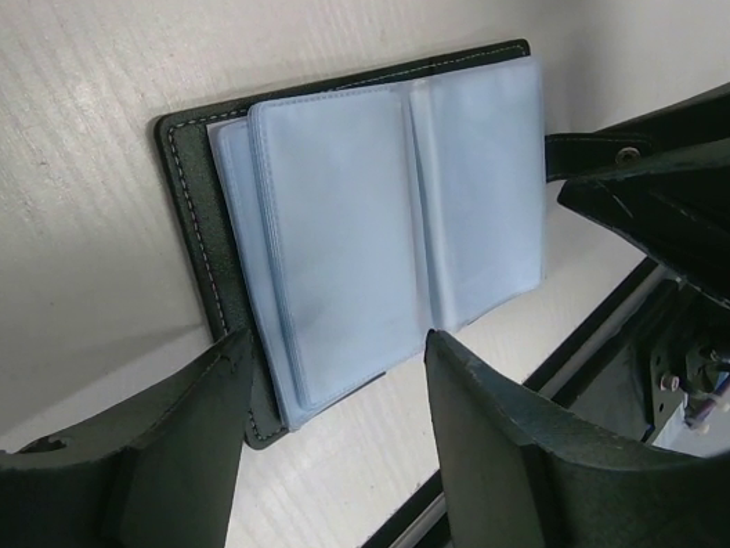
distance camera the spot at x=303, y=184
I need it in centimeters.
15.3 centimeters
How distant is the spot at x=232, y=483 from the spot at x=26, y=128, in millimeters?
92 millimeters
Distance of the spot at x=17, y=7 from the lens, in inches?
4.4 inches
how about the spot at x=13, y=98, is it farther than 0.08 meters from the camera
yes
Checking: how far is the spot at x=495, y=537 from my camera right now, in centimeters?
8.3 centimeters
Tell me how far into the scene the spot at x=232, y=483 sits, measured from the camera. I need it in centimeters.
12.3 centimeters
